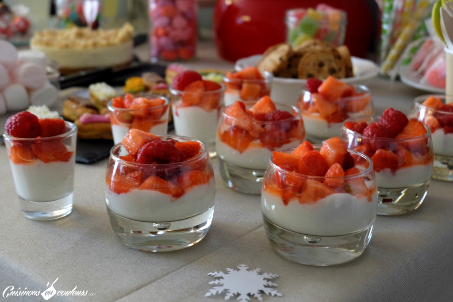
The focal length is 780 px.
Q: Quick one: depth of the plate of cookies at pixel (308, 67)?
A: Around 1.26 meters.
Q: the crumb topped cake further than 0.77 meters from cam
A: yep
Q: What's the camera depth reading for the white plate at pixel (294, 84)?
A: About 1.23 meters from the camera.
